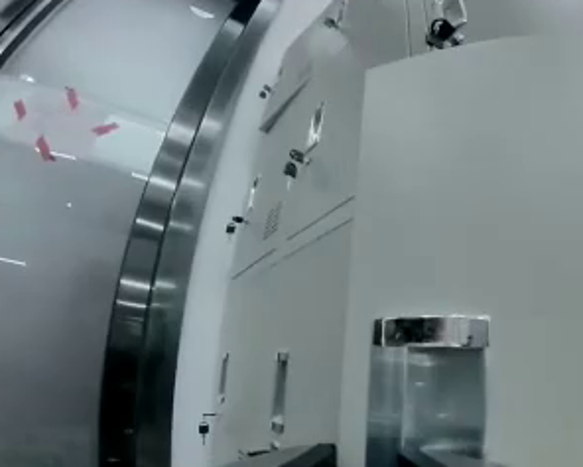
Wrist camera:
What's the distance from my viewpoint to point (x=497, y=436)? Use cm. 6.8 centimetres.
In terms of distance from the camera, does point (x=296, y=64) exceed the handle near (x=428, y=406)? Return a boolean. True
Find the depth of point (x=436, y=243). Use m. 0.108 metres.
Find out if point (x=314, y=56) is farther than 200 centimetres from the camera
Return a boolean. False
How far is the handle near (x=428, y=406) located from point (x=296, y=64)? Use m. 0.961 metres.
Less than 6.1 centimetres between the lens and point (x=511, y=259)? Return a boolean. False
